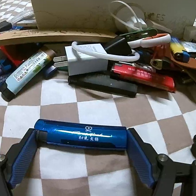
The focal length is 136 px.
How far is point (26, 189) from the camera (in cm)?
8.6
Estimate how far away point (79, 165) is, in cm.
10.1
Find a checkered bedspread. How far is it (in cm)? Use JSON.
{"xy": [99, 106], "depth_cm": 13.5}
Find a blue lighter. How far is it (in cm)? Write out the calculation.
Location: (81, 137)
Edge pixels: (79, 148), (81, 124)
Apparent size = √((81 - 79)² + (148 - 124)²) = 24 px
Real size ≈ 2.0 cm
Depth = focal length · real size / apparent size = 136 · 2.0 / 24 = 11.3 cm
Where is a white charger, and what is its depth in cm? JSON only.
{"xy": [88, 59], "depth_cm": 13.7}
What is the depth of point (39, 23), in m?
0.17
